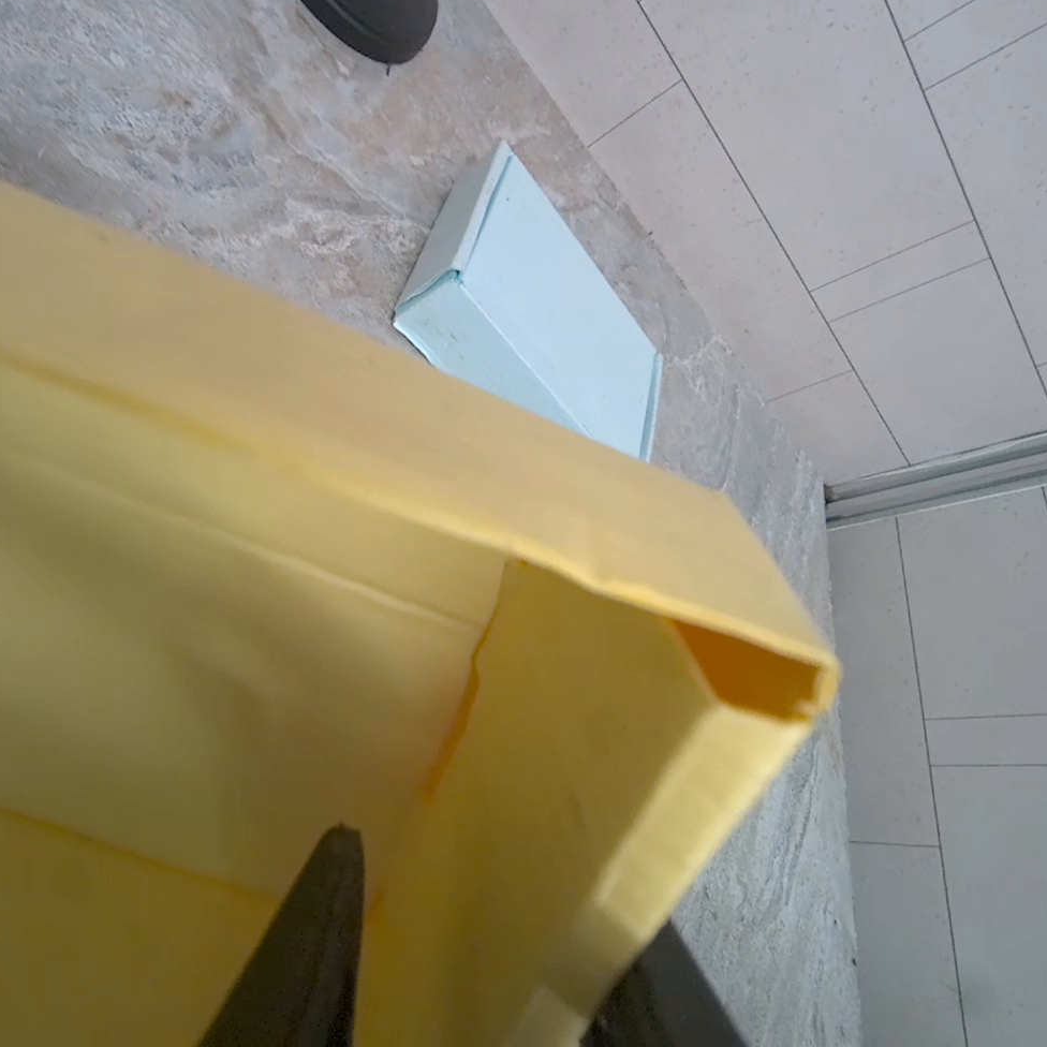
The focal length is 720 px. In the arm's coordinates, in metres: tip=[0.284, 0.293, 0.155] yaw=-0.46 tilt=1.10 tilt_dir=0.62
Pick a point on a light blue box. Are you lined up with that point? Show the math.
Light blue box: pixel (516, 315)
Going straight down, the gripper lands at: (444, 867)
Gap right in the picture: about 0.141 m
Gap up in the picture: about 0.202 m
Picture right, in the arm's axes = (cos(yaw), sin(yaw)) = (cos(-0.46), sin(-0.46)) = (0.896, -0.444)
Picture up, in the arm's axes = (-sin(yaw), cos(yaw)) = (0.444, 0.896)
Move = gap right * picture right + gap up * picture up = 0.141 * (0.896, -0.444) + 0.202 * (0.444, 0.896) = (0.216, 0.118) m
Goal = tip + move = (0.284, 0.293) + (0.216, 0.118) = (0.500, 0.411) m
Distance to move = sqrt(0.216^2 + 0.118^2) = 0.246 m
Lined up (within 0.02 m)? 0.246 >= 0.02, so no
